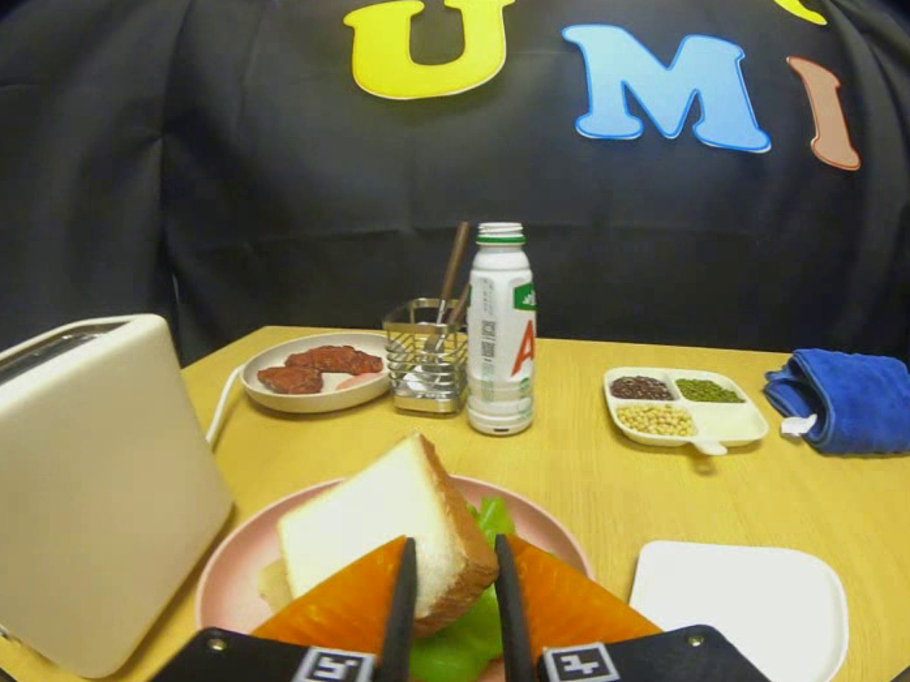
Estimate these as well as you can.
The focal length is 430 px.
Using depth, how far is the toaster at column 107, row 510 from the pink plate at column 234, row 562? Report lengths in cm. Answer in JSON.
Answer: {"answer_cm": 8.6}
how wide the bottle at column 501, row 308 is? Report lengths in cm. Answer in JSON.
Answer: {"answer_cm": 5.8}
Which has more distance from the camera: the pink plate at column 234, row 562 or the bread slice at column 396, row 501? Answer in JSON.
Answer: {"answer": "pink plate"}
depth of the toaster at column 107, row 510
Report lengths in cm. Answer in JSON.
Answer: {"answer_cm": 14.3}
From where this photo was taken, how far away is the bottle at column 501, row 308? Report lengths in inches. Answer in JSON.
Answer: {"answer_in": 13.6}
